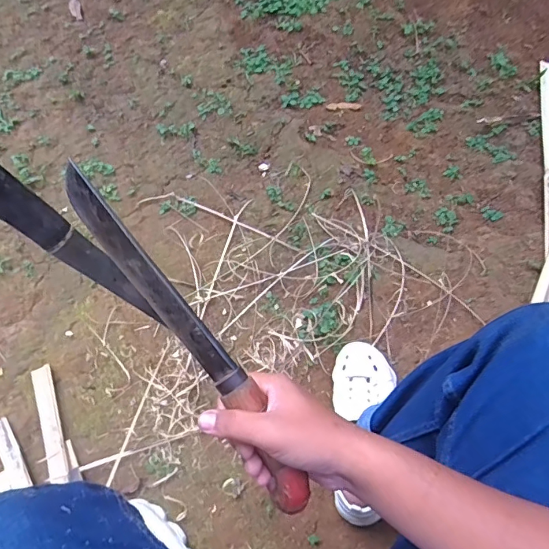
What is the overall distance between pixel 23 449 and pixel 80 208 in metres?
0.636

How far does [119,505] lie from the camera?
0.430 metres

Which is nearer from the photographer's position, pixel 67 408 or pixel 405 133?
pixel 67 408

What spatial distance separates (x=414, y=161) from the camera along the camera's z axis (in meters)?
1.044

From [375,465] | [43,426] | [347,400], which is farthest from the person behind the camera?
[43,426]

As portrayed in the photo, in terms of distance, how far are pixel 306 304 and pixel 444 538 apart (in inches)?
23.26

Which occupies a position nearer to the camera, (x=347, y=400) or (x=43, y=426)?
(x=347, y=400)

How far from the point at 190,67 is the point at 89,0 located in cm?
45.9

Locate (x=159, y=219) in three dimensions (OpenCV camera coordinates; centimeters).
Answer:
(-25.8, -12.4, 103.2)

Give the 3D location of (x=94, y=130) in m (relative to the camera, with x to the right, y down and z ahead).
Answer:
(-0.458, -0.365, 1.169)

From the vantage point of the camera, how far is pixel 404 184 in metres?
1.016

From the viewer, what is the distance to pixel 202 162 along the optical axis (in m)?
1.095

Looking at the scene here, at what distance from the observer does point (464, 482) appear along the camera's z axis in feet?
1.129

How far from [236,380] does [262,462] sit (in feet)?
0.238

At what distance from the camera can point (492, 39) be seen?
1267 mm

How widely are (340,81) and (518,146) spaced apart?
46.0cm

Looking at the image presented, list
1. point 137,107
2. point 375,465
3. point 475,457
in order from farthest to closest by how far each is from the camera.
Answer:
point 137,107
point 475,457
point 375,465

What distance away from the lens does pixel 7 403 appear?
34.30 inches

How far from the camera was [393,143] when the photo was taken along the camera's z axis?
1.079m

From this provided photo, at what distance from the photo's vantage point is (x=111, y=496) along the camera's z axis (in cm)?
43.3

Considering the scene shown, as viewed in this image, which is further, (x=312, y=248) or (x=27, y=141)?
(x=27, y=141)

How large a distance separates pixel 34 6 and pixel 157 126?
2.175 ft

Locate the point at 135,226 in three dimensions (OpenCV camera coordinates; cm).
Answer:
(-31.3, -10.9, 103.3)
